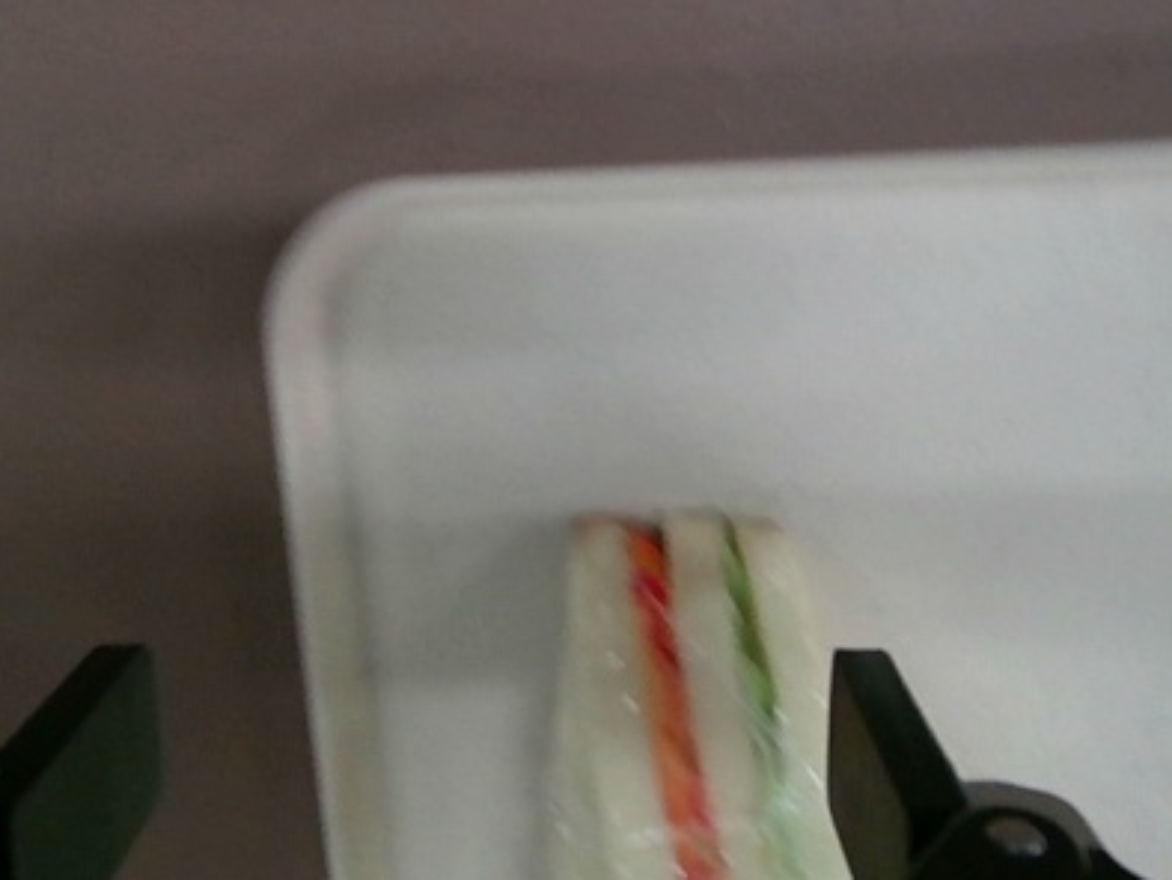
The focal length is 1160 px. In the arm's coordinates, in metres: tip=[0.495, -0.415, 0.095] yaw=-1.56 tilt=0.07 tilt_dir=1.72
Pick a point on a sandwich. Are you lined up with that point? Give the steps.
Sandwich: pixel (691, 786)
Going straight down, the gripper lands at: (557, 463)
Error right in the image ≈ 0.028 m
Error up in the image ≈ -0.041 m
Image right, in the arm's axes = (cos(yaw), sin(yaw)) = (cos(-1.56), sin(-1.56)) = (0.011, -1.000)
Image up, in the arm's axes = (-sin(yaw), cos(yaw)) = (1.000, 0.011)
Move = error right * image right + error up * image up = 0.028 * (0.011, -1.000) + (-0.041) * (1.000, 0.011) = (-0.041, -0.028) m
Target = tip + move = (0.495, -0.415) + (-0.041, -0.028) = (0.454, -0.443) m
Length of the move = sqrt((-0.041)^2 + (-0.028)^2) = 0.050 m
Lined up (within 0.02 m)? 0.050 >= 0.02, so no
